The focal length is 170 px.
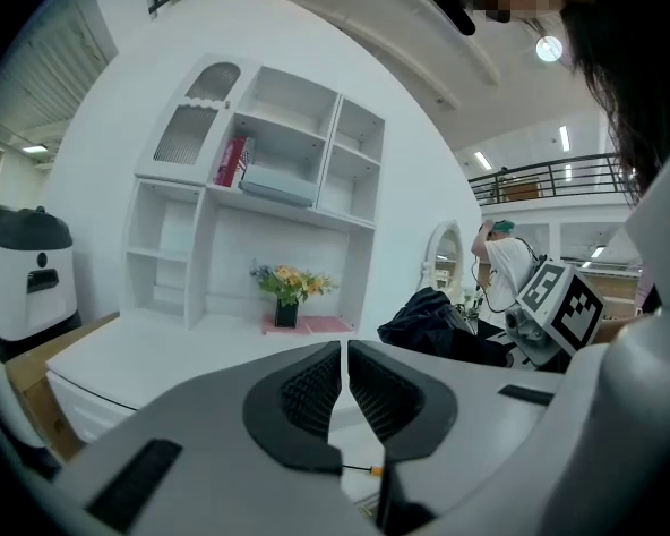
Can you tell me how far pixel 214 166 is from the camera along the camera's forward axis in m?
0.479

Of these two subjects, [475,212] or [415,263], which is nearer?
[415,263]

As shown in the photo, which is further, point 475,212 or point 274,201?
point 475,212

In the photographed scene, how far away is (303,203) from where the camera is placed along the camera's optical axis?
0.585 m

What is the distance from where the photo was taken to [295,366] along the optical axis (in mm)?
76

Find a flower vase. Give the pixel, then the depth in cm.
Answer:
(286, 296), 62.4 cm

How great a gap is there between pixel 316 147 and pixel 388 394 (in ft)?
2.816

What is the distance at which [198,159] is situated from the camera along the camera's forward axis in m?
0.427

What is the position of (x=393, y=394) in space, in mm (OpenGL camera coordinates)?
(27, -61, -69)

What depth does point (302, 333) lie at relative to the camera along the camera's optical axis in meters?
0.690

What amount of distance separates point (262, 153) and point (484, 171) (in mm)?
6263

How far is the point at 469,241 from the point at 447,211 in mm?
608

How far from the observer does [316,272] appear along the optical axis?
911 millimetres

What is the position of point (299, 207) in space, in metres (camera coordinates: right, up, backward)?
(-0.135, 0.226, -0.616)

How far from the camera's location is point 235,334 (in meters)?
0.567

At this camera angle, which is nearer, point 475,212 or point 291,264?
point 291,264

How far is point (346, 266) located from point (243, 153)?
0.734m

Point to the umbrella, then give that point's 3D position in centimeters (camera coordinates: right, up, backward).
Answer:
[441, 325], at (9.9, -5.5, -14.0)

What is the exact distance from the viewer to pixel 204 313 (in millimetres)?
650
